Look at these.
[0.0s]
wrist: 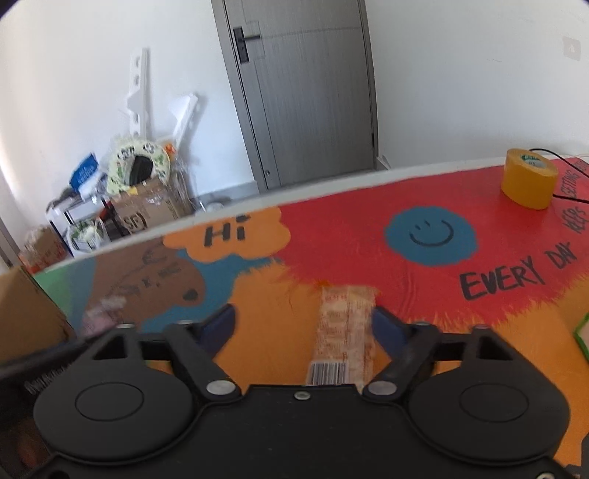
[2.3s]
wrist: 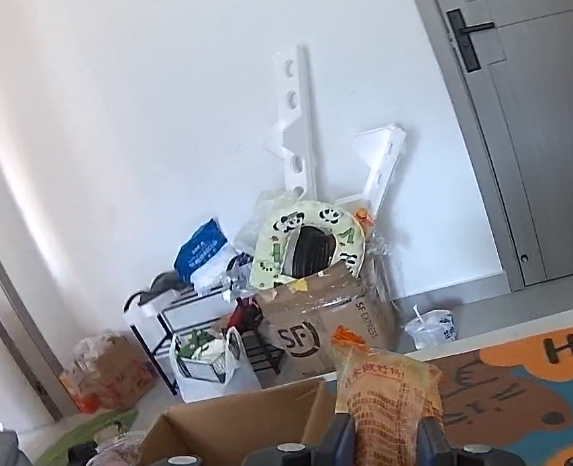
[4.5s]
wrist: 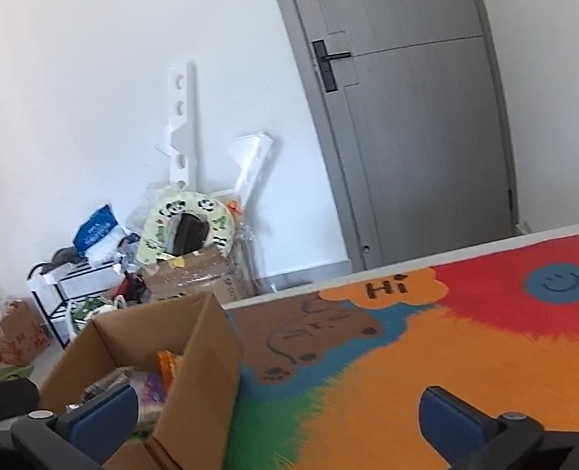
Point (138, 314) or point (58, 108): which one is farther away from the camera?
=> point (58, 108)
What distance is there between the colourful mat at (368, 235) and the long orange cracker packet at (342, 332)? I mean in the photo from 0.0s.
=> 122mm
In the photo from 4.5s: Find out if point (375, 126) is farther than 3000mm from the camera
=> nope
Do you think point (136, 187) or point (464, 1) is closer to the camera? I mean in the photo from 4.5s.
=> point (464, 1)
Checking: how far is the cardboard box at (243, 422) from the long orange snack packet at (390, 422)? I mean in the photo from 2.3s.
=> 246mm
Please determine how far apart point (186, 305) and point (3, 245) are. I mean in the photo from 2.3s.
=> 1203mm
